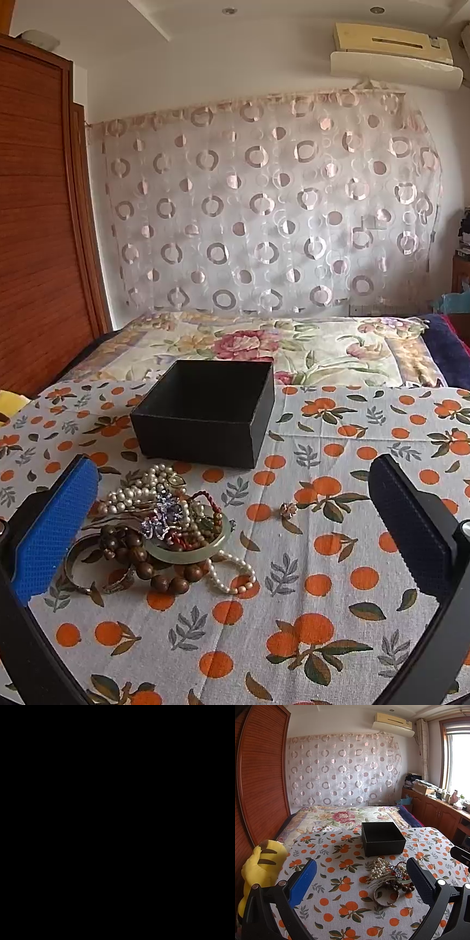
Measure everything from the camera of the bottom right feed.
**I want to know how far the surface at 354,810 is from the camera. No need to be exact. Use a full sentence.**
The distance from the camera to the surface at 354,810 is 1.4m.

**How far from the surface at 380,805 is the floral quilt near 347,817? No need to be exact. Use a full sentence.**
The distance from the floral quilt near 347,817 to the surface at 380,805 is 1.2m.

**Along the viewing direction, how far away is the floral quilt near 347,817? No need to be exact. Use a full sentence.**
The camera is separated from the floral quilt near 347,817 by 1.2m.

